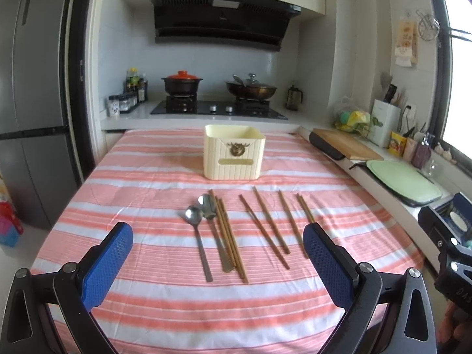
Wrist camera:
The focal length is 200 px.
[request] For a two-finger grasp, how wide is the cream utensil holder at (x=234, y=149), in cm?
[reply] About 15.9 centimetres across.
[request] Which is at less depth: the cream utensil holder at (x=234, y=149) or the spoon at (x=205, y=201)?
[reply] Closer: the spoon
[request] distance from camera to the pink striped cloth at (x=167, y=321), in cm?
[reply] Roughly 21.1 centimetres from the viewpoint.
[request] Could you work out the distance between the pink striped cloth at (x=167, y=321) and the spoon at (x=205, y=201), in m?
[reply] Close to 0.271 metres.
